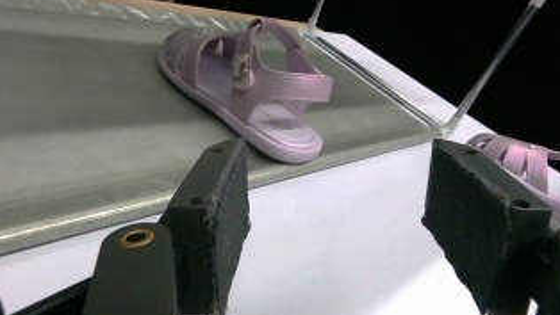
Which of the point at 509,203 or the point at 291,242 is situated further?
the point at 291,242

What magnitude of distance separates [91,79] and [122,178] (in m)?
0.106

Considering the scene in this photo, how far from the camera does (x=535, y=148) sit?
12.36 inches

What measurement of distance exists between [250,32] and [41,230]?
170 millimetres

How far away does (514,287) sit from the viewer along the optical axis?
0.239 feet

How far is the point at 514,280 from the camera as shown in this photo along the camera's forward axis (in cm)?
7.2

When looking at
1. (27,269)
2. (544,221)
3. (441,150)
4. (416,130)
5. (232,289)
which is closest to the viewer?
(544,221)

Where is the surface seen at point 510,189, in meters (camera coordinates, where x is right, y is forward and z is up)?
(0.045, 0.073, -0.006)

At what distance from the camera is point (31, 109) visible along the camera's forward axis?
0.232 m

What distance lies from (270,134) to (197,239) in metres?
0.191

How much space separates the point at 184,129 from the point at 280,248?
4.33 inches

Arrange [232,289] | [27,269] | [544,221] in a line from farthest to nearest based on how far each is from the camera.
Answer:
[232,289] → [27,269] → [544,221]

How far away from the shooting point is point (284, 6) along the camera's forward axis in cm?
170.2

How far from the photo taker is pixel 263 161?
0.265 metres

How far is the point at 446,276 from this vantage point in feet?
0.804

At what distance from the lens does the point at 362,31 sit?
146.7 centimetres

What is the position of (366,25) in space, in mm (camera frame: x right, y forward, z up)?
(333, 1450, 508)

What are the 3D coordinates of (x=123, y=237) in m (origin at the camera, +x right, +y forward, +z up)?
(-0.027, 0.069, -0.014)

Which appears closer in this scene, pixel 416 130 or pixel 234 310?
pixel 234 310

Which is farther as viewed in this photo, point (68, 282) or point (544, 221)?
point (68, 282)

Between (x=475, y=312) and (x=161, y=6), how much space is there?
1.421 feet

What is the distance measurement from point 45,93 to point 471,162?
25.3 cm

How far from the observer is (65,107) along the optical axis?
9.62 inches
